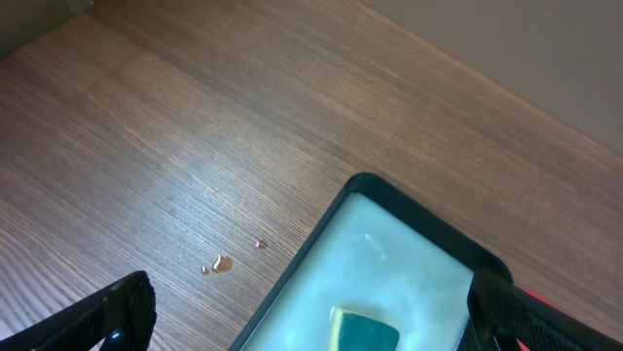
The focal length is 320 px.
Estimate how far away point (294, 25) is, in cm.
45.2
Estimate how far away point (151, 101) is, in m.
0.366
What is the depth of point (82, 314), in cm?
6.8
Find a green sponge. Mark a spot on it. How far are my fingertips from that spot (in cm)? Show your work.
Where the fingertips would meet: at (309, 288), depth ~ 9.5 cm
Green sponge: at (360, 332), depth ~ 26.9 cm
Forward = object depth - fingertip depth = 26.9 - 9.5 = 17.4 cm
Right of the fingertips ~ 4.2 cm
Down from the fingertips ~ 10.0 cm
Total distance = sqrt(forward**2 + right**2 + down**2) = sqrt(17.4**2 + 4.2**2 + 10.0**2) = 20.5 cm
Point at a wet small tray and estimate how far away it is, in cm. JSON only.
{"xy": [384, 263], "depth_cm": 32.5}
